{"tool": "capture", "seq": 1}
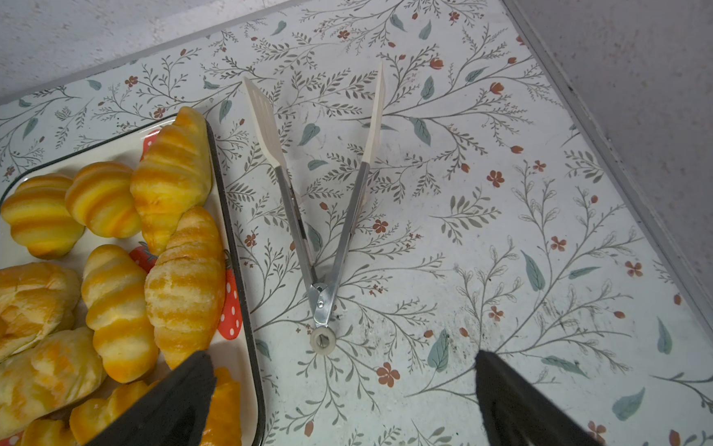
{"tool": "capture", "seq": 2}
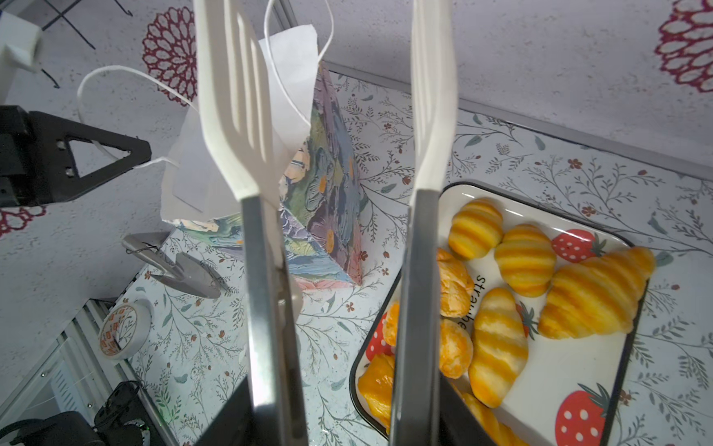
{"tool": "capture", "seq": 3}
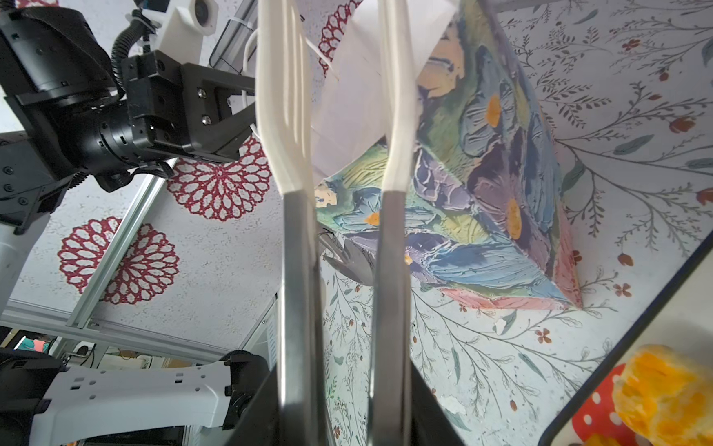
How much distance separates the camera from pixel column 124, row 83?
Somewhere near 19.7 centimetres.
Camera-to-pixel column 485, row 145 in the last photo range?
Maybe 16.4 centimetres.
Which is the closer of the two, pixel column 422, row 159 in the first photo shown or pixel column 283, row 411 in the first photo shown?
That would be pixel column 283, row 411 in the first photo shown.
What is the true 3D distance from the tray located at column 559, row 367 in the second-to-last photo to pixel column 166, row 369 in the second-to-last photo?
About 59.1 centimetres, straight-line.
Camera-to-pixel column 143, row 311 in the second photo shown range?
Somewhere near 51.1 centimetres.
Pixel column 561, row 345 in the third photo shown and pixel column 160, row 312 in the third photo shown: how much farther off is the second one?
About 38.0 centimetres.
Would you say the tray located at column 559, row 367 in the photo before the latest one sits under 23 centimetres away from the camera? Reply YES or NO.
NO
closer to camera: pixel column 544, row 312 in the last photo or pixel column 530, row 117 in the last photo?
I'd say pixel column 530, row 117 in the last photo.
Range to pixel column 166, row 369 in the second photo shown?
Approximately 46.9 centimetres.
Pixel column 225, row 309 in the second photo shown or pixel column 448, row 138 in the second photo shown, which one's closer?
That's pixel column 448, row 138 in the second photo shown.
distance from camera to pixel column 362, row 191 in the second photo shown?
About 50.8 centimetres from the camera.
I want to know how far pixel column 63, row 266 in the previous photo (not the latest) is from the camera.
Estimated at 50.6 centimetres.
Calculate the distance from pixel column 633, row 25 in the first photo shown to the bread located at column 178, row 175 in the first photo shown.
I get 47.8 centimetres.
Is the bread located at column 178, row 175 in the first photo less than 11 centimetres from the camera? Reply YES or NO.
NO
